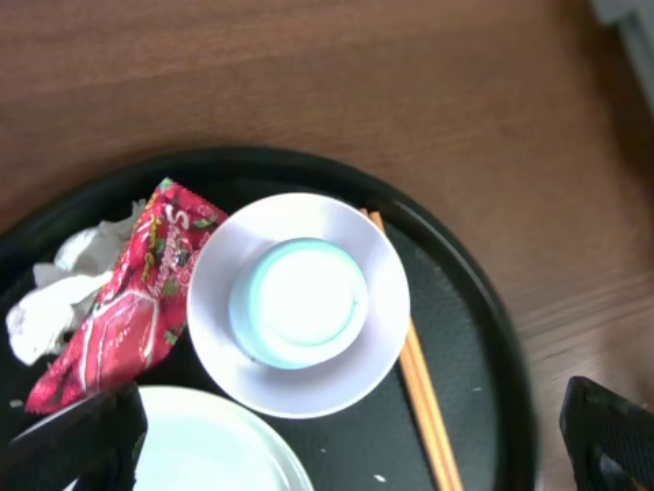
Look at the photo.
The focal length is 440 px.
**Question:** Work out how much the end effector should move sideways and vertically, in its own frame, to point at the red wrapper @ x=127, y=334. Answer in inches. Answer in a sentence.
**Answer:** In the gripper's frame, pointing the fingers straight at the red wrapper @ x=127, y=334 calls for a shift of 5.0 inches left and 3.1 inches down.

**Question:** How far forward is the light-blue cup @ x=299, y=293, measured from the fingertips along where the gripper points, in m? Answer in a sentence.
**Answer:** The axial distance from the jaws to the light-blue cup @ x=299, y=293 is 0.097 metres.

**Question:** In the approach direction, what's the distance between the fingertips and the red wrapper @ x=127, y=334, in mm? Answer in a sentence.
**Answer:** Ignoring sideways offset, the red wrapper @ x=127, y=334 is ahead of the fingertips along the tool axis by 125 millimetres.

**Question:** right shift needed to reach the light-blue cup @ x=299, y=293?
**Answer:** no

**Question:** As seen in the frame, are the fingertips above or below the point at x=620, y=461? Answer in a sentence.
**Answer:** The fingertips appear above the point at x=620, y=461 in the frame.

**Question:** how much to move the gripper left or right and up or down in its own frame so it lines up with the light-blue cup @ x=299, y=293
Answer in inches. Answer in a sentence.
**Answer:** The in-plane displacement from the gripper axis to the light-blue cup @ x=299, y=293 amounts to 1.0 inches left and 1.3 inches down.

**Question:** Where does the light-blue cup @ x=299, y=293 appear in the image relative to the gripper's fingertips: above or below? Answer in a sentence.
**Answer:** In the image, the light-blue cup @ x=299, y=293 is above the gripper's fingertips.

